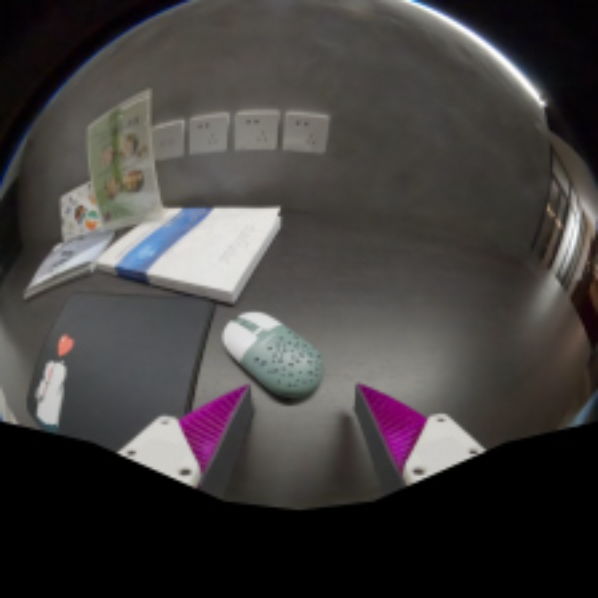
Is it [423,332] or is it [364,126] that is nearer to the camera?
[423,332]

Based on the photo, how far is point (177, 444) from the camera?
74 mm

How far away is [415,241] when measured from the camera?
18.76 inches

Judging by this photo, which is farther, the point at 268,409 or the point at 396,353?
the point at 396,353

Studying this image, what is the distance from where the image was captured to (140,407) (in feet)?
0.53

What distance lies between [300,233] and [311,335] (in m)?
0.24

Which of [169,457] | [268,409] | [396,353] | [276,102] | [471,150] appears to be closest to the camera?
[169,457]

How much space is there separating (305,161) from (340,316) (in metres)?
0.34

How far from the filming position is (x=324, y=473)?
148mm

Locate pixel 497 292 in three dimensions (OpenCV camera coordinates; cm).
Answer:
(44.8, -1.4, 38.0)

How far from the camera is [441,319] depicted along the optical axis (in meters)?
0.30

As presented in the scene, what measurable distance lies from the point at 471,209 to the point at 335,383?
621 millimetres

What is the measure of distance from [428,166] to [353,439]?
565mm

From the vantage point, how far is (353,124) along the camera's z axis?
37.1 centimetres

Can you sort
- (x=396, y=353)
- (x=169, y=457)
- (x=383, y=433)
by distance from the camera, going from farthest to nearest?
(x=396, y=353)
(x=383, y=433)
(x=169, y=457)

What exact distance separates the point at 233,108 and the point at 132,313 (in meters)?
0.42

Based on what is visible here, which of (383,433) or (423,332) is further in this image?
(423,332)

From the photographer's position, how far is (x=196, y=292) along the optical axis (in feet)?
0.91

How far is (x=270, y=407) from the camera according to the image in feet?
0.63

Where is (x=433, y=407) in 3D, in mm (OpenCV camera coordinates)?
(141, 114, 195)

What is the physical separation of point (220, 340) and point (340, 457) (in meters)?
0.17

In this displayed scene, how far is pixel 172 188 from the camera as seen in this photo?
0.44m

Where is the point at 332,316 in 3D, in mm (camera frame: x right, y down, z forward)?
(40, 22, 284)
